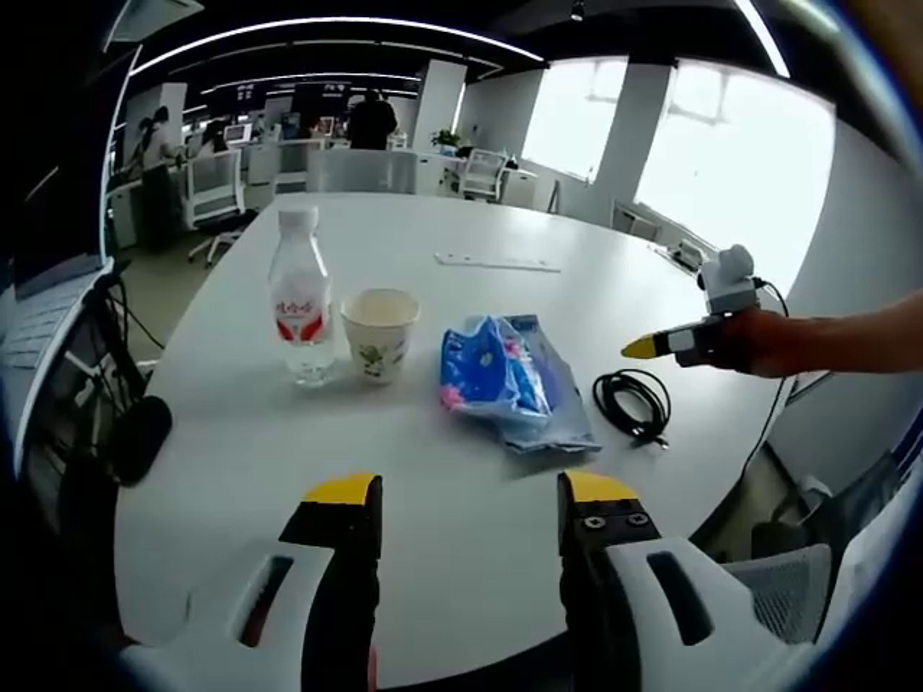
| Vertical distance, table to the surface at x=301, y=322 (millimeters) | 84 |
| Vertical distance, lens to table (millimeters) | 235 |
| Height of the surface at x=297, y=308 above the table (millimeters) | 98 |
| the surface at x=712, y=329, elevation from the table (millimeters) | 148 |
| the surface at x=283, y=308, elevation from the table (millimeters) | 97 |
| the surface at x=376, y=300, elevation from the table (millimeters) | 70 |
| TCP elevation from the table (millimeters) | 120 |
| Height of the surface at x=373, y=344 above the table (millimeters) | 58 |
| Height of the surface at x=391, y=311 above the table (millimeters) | 60 |
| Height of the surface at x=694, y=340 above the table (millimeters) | 126 |
